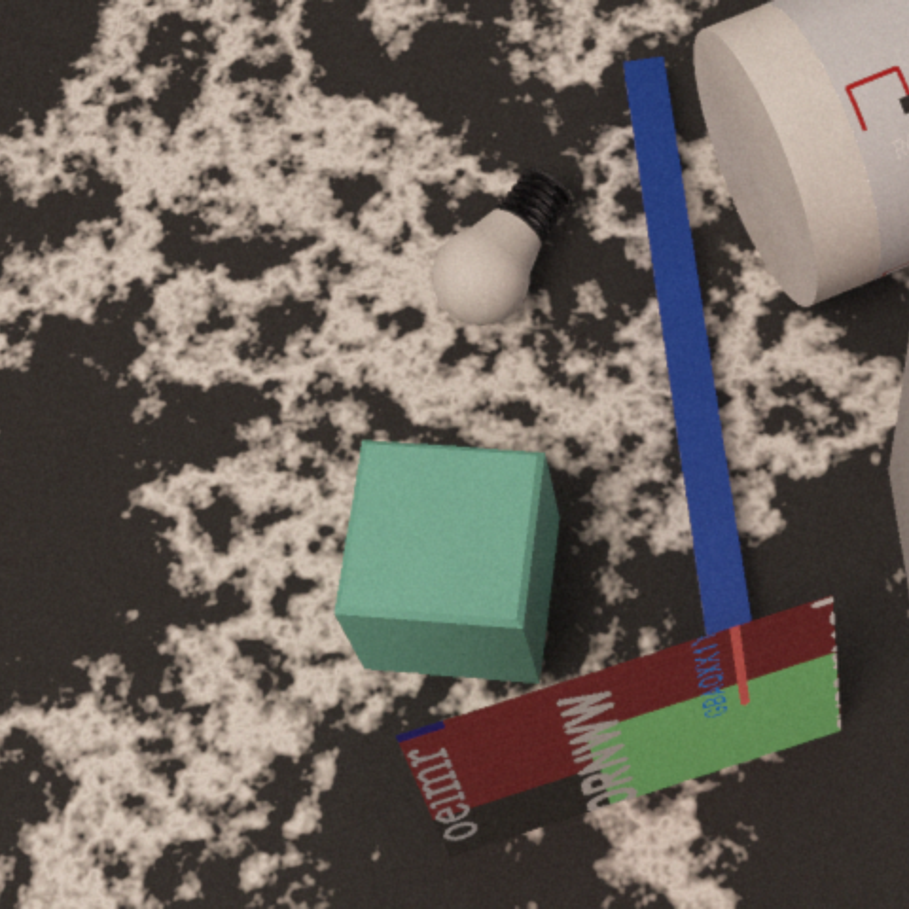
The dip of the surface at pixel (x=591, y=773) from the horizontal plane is 79 degrees.
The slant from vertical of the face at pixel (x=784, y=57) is 84 degrees.
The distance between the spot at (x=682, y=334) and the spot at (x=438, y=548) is 8.7 centimetres.
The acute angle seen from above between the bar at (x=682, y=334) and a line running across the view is 85 degrees.
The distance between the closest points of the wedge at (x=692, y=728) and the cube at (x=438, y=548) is 1.9 centimetres.
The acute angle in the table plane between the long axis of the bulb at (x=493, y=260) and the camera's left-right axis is 55 degrees.
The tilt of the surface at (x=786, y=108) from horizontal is 14 degrees.
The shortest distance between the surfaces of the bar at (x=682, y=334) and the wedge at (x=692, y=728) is 1.0 centimetres.
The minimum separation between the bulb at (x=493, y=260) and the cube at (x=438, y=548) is 4.4 centimetres.
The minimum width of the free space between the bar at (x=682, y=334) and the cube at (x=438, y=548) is 2.9 centimetres.
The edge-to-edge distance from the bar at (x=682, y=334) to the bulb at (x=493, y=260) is 1.7 centimetres.
